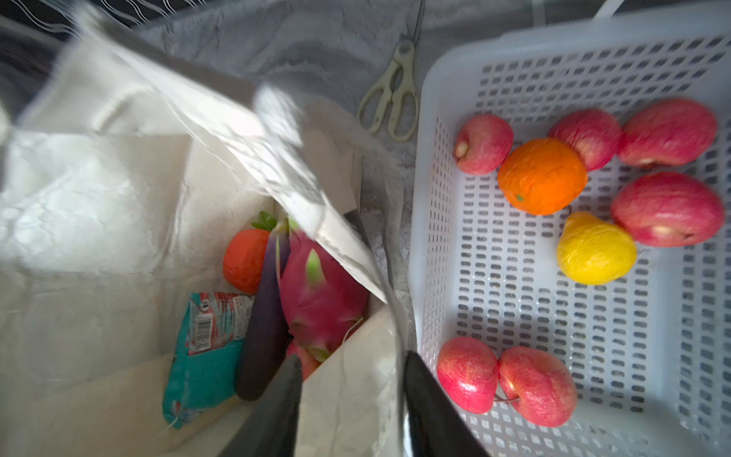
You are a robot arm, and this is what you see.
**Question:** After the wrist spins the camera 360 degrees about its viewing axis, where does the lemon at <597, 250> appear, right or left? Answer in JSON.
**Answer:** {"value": "right"}

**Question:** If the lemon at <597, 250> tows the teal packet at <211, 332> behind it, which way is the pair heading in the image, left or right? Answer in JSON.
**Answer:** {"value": "right"}

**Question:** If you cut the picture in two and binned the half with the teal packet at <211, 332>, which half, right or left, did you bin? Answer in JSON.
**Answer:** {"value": "left"}

